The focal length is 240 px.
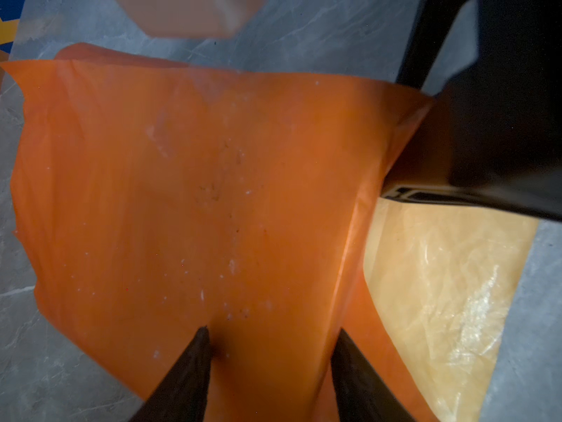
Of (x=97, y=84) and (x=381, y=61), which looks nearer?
(x=97, y=84)

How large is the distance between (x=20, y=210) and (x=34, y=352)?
0.760 feet

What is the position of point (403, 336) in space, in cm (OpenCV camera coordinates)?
(6.7, 6.4, 13.3)

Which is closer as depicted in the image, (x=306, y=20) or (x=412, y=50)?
(x=412, y=50)

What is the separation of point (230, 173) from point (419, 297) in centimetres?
11.8

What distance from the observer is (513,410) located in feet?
0.410

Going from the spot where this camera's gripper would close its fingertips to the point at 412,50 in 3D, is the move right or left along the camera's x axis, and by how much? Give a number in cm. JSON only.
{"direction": "right", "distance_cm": 5.0}

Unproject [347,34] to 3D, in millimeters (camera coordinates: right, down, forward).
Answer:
(42, -105, 151)

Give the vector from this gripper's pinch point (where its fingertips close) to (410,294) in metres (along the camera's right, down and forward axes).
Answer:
(0.075, -0.007, 0.038)

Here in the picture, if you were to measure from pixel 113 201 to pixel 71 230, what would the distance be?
3.5 cm

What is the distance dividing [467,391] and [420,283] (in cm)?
5.6

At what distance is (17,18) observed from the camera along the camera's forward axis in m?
0.289

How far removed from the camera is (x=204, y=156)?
96 millimetres

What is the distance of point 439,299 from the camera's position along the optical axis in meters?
0.131

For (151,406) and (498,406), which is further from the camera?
(498,406)

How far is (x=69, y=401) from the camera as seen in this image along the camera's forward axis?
0.780ft

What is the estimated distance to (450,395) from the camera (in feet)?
0.426

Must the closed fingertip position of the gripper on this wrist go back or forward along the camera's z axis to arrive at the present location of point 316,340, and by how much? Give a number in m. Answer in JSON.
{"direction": "back", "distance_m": 0.018}

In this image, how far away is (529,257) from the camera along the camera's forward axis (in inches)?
4.83

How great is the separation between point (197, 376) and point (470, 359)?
0.138 meters

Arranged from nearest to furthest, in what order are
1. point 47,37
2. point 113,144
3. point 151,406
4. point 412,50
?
point 151,406, point 412,50, point 113,144, point 47,37

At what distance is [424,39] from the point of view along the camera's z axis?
0.259 feet

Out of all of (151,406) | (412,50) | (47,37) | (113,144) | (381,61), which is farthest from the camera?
(47,37)

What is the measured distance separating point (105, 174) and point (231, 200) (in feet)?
0.243

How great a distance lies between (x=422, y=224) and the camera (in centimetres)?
13.2

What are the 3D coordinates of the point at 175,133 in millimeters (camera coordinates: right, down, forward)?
(-46, -31, 101)

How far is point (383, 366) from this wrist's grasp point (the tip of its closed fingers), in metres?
0.073
